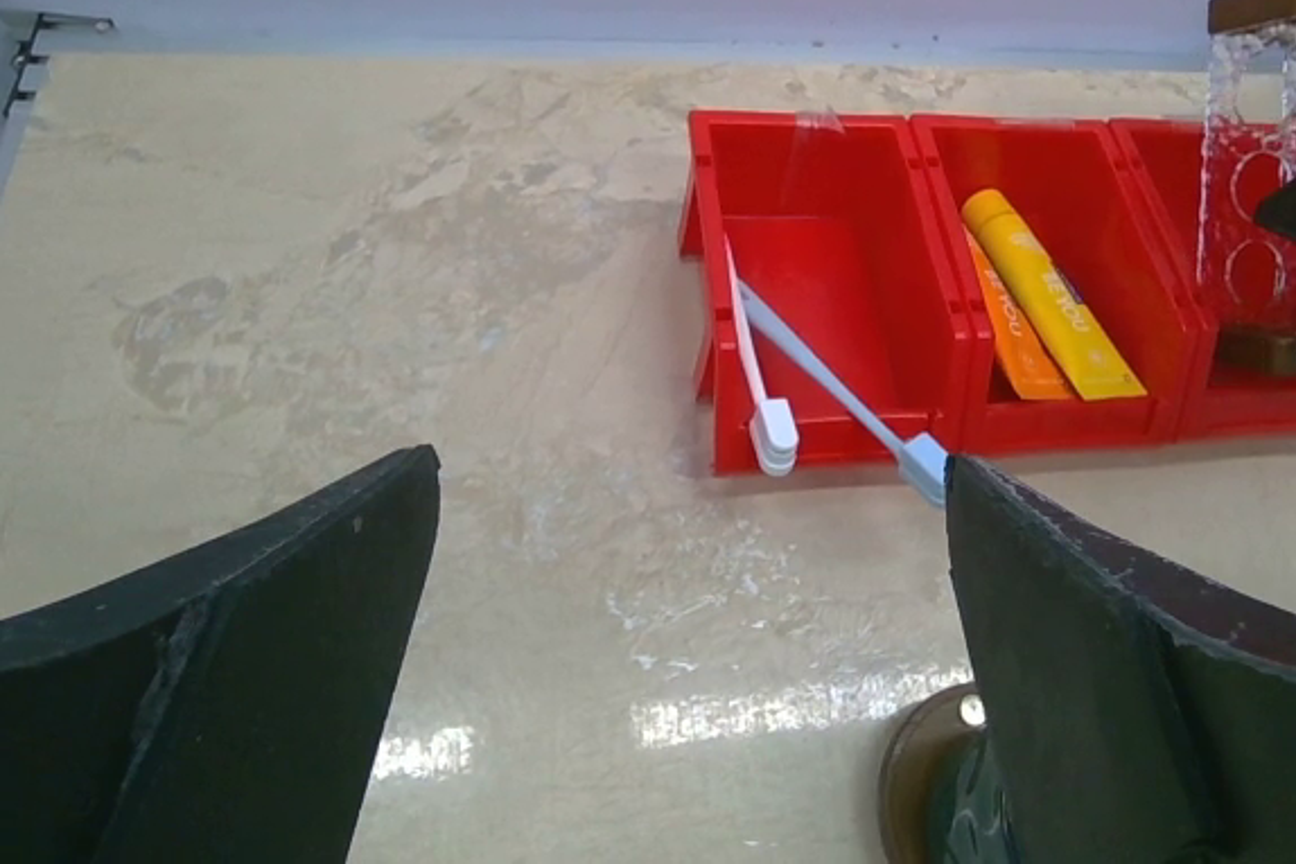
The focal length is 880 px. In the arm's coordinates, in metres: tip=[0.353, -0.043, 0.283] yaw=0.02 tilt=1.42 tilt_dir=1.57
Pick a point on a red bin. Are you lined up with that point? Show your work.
Red bin: pixel (825, 441)
Going straight down, the gripper lands at: (630, 730)
Error right in the image ~ 0.082 m
Error up in the image ~ 0.120 m
Image right, in the arm's axes = (cos(yaw), sin(yaw)) = (cos(0.02), sin(0.02)) = (1.000, 0.020)
Image up, in the arm's axes = (-sin(yaw), cos(yaw)) = (-0.020, 1.000)
Move = error right * image right + error up * image up = 0.082 * (1.000, 0.020) + 0.120 * (-0.020, 1.000) = (0.080, 0.122) m
New position = tip + move = (0.353, -0.043) + (0.080, 0.122) = (0.433, 0.079) m
Distance to move = sqrt(0.080**2 + 0.122**2) = 0.146 m
Lined up (within 0.02 m)? 0.146 >= 0.02, so no
